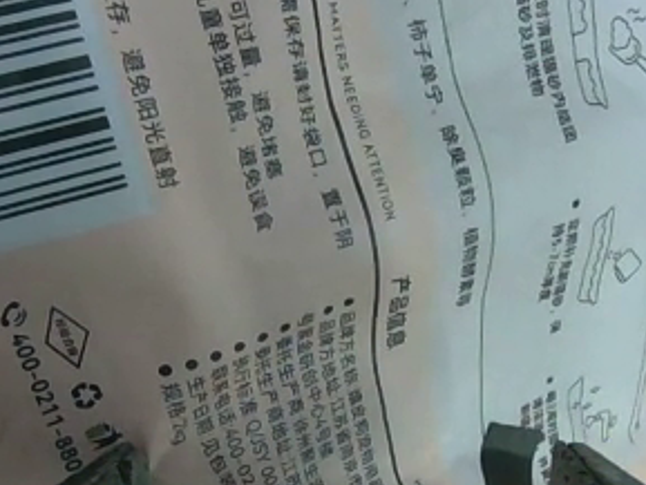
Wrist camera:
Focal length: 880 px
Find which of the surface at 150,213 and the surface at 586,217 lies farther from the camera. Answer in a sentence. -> I think the surface at 586,217.
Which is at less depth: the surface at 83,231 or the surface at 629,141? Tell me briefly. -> Looks like the surface at 83,231.
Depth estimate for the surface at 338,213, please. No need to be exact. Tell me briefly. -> 6 in.
